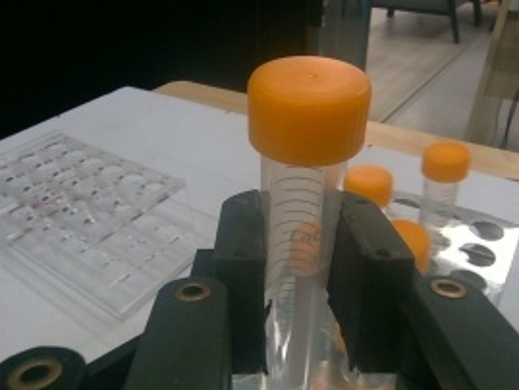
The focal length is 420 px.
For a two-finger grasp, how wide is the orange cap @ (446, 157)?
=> 2.0cm
